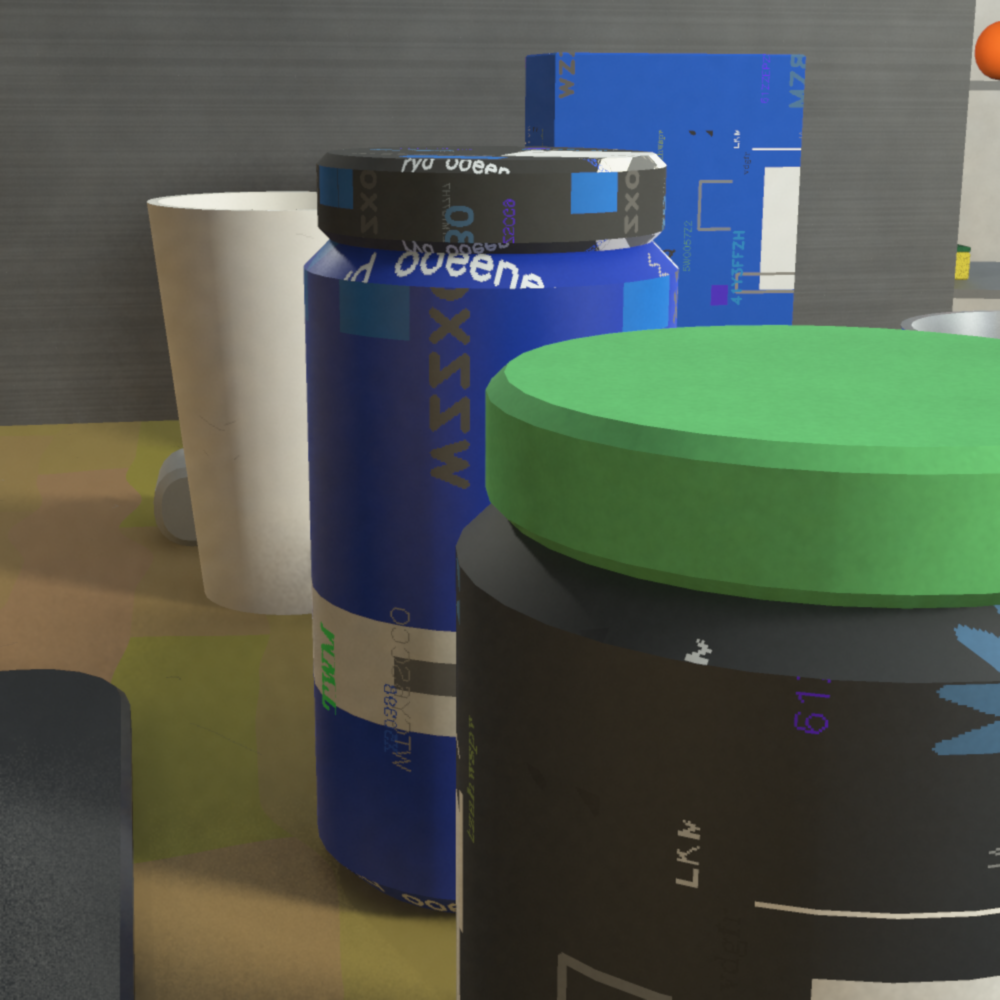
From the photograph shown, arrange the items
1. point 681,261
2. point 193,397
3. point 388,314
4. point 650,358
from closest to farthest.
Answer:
point 650,358 → point 388,314 → point 193,397 → point 681,261

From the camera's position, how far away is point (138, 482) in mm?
606

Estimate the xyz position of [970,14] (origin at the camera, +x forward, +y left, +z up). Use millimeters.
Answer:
(849, -249, 257)

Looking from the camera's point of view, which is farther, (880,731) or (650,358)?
(650,358)

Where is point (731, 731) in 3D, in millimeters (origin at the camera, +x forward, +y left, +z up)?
(145, -21, -21)

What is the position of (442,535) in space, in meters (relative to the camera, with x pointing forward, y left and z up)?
(0.269, 0.010, -0.006)

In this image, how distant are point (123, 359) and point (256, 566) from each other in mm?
388

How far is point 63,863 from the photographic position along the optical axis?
0.290 m

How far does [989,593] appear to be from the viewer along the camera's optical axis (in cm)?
14.3

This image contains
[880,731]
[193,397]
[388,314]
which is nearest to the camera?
[880,731]

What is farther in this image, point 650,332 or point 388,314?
point 388,314

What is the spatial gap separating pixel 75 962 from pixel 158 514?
272mm

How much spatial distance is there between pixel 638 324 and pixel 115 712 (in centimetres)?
16.1

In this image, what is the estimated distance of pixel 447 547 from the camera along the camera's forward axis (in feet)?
0.885

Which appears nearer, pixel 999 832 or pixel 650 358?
pixel 999 832

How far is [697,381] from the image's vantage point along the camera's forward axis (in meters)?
0.171

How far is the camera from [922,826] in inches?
5.67

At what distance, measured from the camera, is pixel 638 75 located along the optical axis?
614 millimetres

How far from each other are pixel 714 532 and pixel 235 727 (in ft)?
0.824

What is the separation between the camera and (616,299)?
26.6 centimetres

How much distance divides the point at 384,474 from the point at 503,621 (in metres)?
0.112

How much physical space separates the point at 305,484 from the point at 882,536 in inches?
12.43

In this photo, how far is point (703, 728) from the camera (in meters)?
0.146
